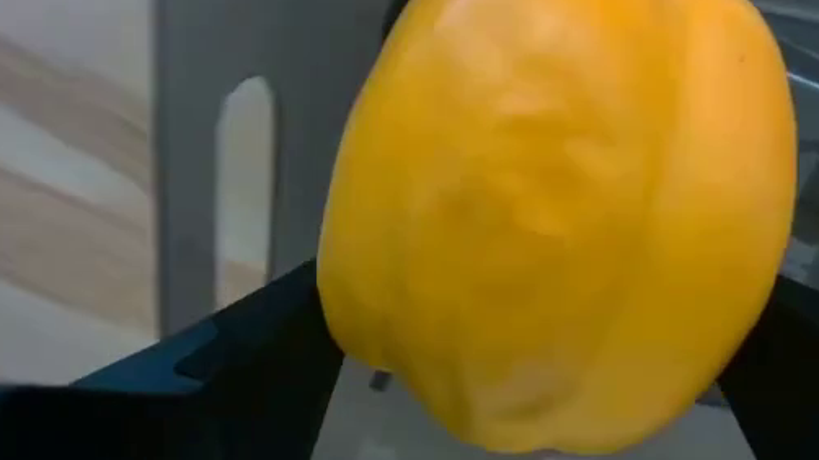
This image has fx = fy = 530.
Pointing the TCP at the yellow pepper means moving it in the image up.
